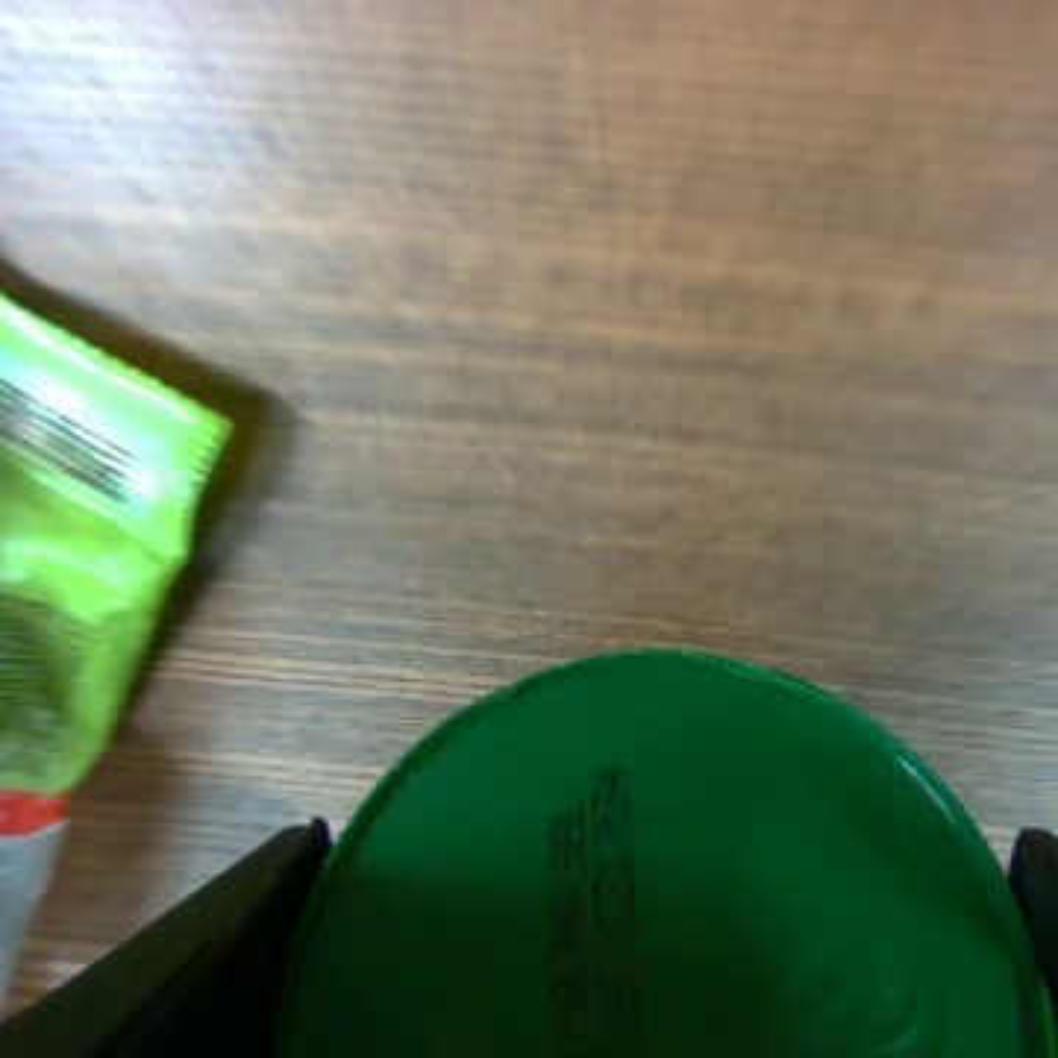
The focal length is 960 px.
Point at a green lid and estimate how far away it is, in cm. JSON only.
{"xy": [659, 868], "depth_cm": 7.5}
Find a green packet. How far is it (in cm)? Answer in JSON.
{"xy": [39, 456], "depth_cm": 14.3}
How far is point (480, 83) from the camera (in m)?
0.133
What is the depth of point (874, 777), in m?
0.079
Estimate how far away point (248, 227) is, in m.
0.141
